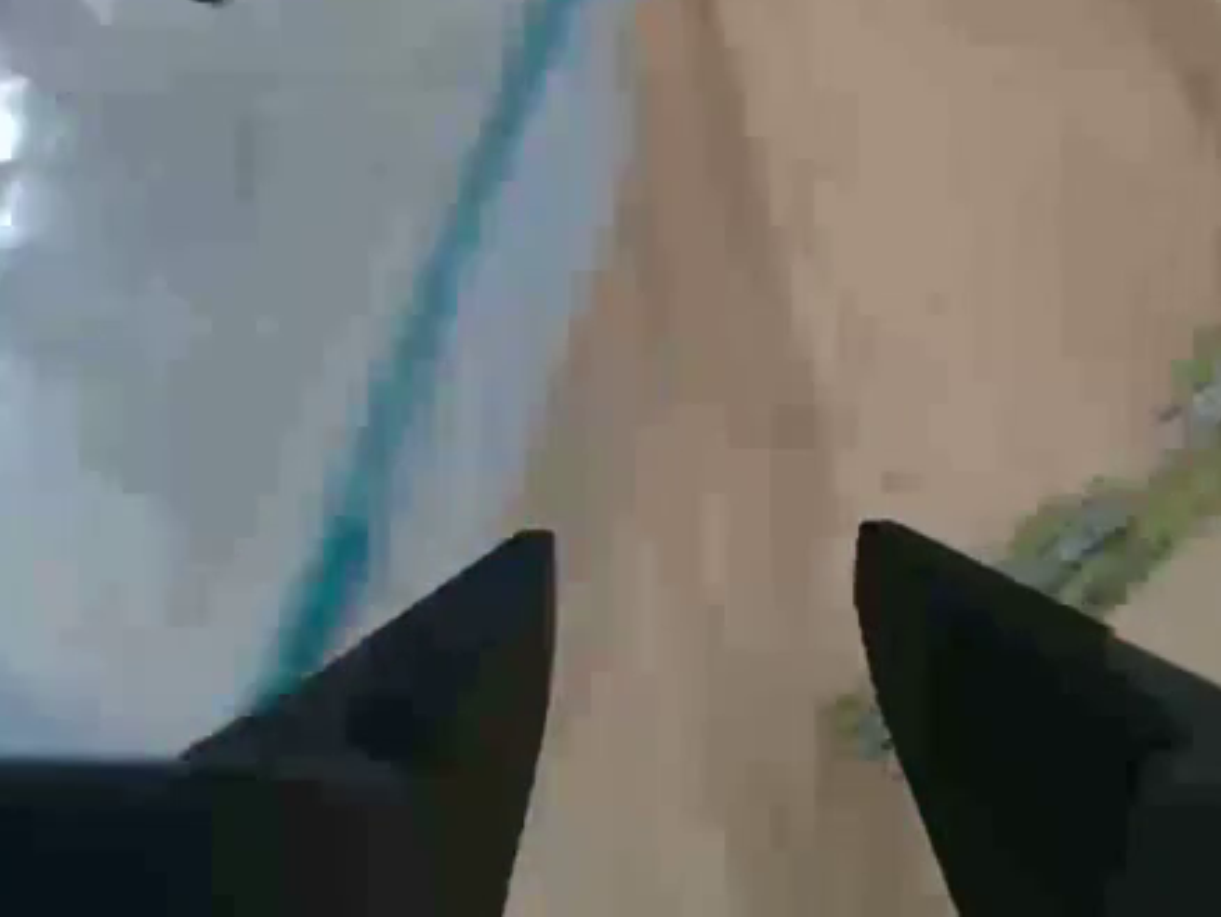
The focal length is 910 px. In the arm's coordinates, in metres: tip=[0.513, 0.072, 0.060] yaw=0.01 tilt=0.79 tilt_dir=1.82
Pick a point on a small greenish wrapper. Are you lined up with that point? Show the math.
Small greenish wrapper: pixel (1166, 475)
Spot straight below the gripper: (774, 652)
Gap right in the image ≈ 0.074 m
Gap up in the image ≈ 0.030 m
Image right, in the arm's axes = (cos(yaw), sin(yaw)) = (cos(0.01), sin(0.01)) = (1.000, 0.010)
Image up, in the arm's axes = (-sin(yaw), cos(yaw)) = (-0.010, 1.000)
Move = gap right × image right + gap up × image up = 0.074 × (1.000, 0.010) + 0.030 × (-0.010, 1.000) = (0.074, 0.031) m
New position = tip + move = (0.513, 0.072) + (0.074, 0.031) = (0.587, 0.103) m
Length of the move = √(0.074² + 0.031²) = 0.080 m
Lined up (within 0.02 m)? 0.080 ≥ 0.02, so no
